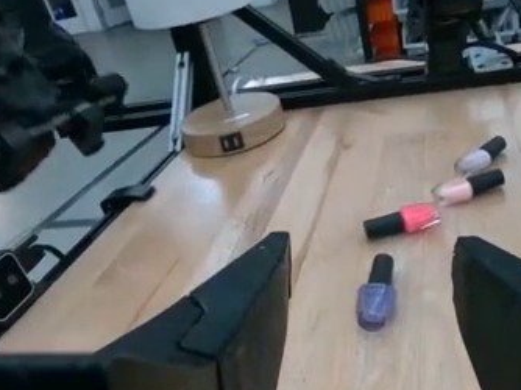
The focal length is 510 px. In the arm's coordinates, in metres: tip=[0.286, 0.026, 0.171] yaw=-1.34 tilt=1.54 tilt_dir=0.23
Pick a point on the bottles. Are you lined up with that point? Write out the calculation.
Bottles: pixel (378, 297)
Where the gripper would land if lowered straight down: below the picture
Gap right in the picture ~ 0.002 m
Gap up in the picture ~ 0.179 m
Picture right, in the arm's axes = (cos(yaw), sin(yaw)) = (cos(-1.34), sin(-1.34)) = (0.229, -0.973)
Picture up, in the arm's axes = (-sin(yaw), cos(yaw)) = (0.973, 0.229)
Move = gap right * picture right + gap up * picture up = 0.002 * (0.229, -0.973) + 0.179 * (0.973, 0.229) = (0.175, 0.039) m
Target = tip + move = (0.286, 0.026) + (0.175, 0.039) = (0.461, 0.065) m
Length of the move = sqrt(0.175**2 + 0.039**2) = 0.179 m
Lined up (within 0.02 m)? 0.179 >= 0.02, so no
